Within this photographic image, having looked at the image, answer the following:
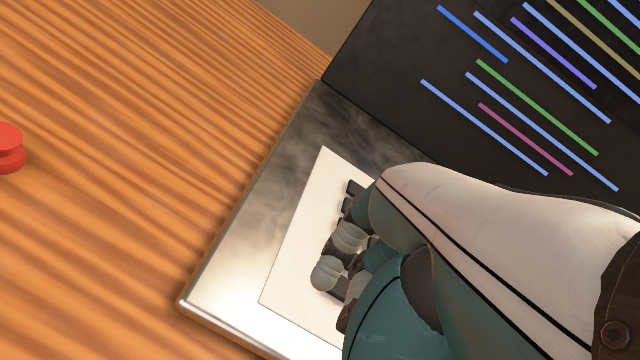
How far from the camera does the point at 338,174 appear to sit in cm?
60.7

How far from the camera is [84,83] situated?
471 mm

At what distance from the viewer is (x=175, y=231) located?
409 mm

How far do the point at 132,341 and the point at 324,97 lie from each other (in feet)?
1.83

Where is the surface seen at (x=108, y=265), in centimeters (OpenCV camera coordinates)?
(-19.4, 7.8, 34.9)

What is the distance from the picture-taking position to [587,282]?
0.06m

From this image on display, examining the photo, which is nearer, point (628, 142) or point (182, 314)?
point (182, 314)

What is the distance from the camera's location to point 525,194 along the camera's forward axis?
0.275 feet

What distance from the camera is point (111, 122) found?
17.93 inches

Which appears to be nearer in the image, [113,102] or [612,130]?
[113,102]

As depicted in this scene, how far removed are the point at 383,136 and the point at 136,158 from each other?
1.624 ft

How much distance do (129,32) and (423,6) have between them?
1.700ft

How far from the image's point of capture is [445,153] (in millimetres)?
833

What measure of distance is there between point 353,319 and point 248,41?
766 mm

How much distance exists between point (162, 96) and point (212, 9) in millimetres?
339

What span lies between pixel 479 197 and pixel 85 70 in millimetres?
541

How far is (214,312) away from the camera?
35.6 cm

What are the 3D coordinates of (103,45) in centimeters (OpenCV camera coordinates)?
(-30.3, -18.8, 53.4)

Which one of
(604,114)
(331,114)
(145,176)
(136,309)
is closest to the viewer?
(136,309)

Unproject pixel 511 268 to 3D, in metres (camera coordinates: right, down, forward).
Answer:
(0.032, 0.015, 0.064)

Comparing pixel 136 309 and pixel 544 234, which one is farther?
pixel 136 309

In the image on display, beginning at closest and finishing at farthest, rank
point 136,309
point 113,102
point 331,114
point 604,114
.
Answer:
point 136,309, point 113,102, point 331,114, point 604,114

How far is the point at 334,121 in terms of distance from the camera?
2.356 feet
